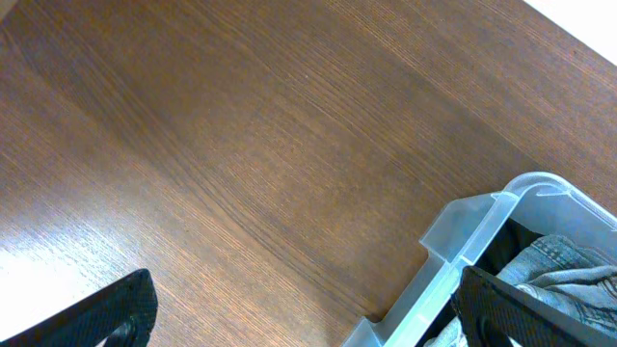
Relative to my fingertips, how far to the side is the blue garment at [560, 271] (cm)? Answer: 26.6 cm right to line up with the blue garment at [560, 271].
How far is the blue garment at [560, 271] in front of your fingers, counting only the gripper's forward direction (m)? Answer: Estimated 0.179 m.
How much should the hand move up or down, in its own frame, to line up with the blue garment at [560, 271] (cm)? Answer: For the arm to point straight at the blue garment at [560, 271], its up/down shift in the end effector's frame is 16.4 cm down.
